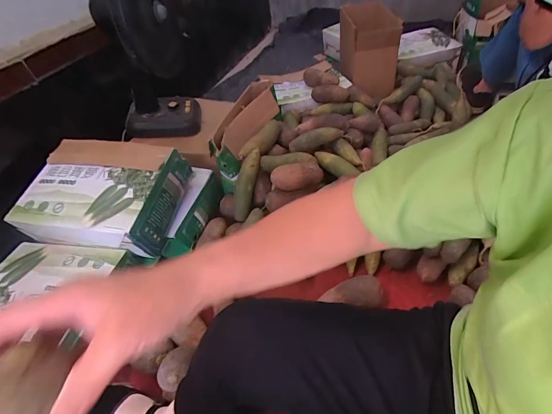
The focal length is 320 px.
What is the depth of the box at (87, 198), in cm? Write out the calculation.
Edges: (4, 219), (192, 171)
Real size ≈ 51.3 cm
Size in the image = √((192 − 4)² + (219 − 171)²) = 194 px
Depth = focal length × real size ÷ size in the image = 320 × 51.3 ÷ 194 = 84.6 cm
